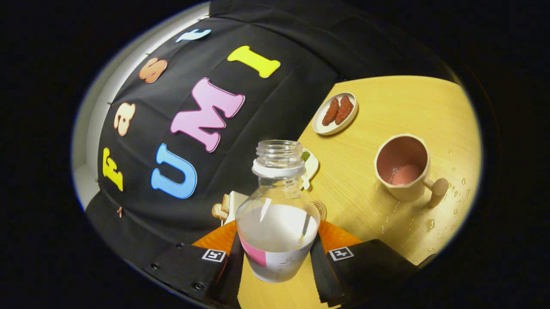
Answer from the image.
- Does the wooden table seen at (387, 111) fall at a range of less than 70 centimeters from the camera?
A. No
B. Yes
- B.
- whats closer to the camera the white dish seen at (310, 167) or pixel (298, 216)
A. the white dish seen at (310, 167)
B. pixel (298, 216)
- B.
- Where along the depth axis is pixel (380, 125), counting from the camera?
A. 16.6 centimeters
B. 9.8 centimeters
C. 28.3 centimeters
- C.
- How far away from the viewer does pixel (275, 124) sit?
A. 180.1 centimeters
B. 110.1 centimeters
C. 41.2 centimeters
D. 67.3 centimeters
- D.
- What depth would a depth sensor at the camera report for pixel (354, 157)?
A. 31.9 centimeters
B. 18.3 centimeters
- A.
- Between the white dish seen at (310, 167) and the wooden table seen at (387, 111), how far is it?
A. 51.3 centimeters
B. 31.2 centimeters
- B.
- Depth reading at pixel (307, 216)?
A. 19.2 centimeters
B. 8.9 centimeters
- B.
